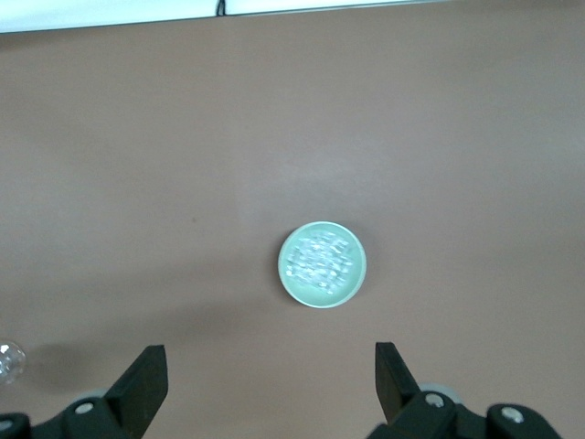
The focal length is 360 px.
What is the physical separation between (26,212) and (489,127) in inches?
31.19

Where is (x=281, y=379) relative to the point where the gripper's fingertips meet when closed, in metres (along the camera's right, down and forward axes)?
(-0.012, 0.209, 0.435)

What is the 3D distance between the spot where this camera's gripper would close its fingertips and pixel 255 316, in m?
0.45

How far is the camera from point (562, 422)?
64.2 cm

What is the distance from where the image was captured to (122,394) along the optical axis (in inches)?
4.46

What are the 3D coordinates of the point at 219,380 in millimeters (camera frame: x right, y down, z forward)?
(-125, 267, 590)

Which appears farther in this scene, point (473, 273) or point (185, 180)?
point (473, 273)

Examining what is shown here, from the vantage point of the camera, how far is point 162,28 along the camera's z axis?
0.57 metres

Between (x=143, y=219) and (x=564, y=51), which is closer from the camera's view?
(x=143, y=219)

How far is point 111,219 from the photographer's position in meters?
0.57

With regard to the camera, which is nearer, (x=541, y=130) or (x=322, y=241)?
(x=322, y=241)

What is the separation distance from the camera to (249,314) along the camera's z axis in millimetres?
593

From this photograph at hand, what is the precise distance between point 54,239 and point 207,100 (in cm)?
33.5

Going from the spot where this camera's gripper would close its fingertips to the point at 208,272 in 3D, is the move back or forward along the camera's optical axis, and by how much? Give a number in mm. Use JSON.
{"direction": "forward", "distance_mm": 423}

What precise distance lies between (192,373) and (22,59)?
1.885ft

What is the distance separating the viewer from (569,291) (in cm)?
63.8

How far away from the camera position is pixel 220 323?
0.59 metres

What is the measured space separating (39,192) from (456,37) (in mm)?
749

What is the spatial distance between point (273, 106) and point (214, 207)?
19.5cm

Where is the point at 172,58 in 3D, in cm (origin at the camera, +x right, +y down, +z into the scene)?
(-20.1, -26.7, 57.7)

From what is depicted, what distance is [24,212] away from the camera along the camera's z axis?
56.2 centimetres

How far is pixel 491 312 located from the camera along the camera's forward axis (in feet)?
2.06

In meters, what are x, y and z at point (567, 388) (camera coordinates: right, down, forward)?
(0.498, 0.305, 0.641)

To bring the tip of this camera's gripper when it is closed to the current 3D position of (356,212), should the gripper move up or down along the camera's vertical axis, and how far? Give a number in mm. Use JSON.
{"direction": "up", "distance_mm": 74}

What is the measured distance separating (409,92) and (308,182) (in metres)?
0.23
